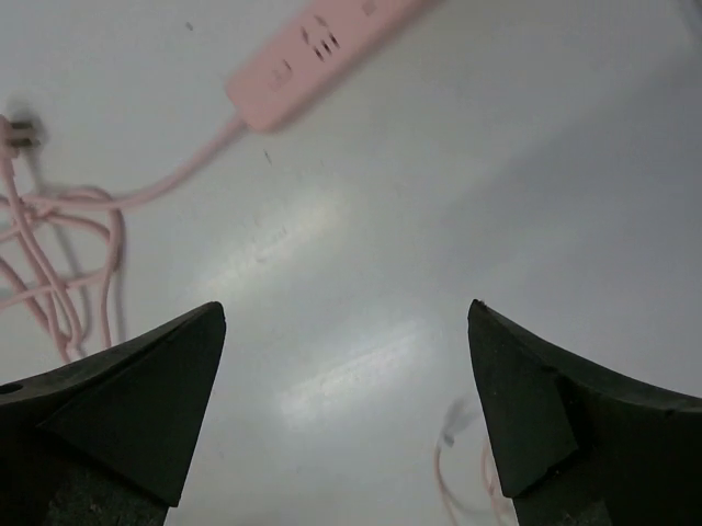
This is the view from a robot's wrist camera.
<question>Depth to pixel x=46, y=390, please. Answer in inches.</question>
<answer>2.9</answer>
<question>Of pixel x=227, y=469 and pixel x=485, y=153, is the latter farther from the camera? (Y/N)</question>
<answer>N</answer>
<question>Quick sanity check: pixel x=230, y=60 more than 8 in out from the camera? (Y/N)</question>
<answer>Y</answer>
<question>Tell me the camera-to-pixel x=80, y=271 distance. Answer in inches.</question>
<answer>15.2</answer>
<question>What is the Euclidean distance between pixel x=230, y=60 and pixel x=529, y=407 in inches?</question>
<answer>12.6</answer>
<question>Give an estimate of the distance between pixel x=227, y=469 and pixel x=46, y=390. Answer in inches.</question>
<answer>14.5</answer>
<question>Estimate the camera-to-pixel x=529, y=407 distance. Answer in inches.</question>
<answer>3.7</answer>
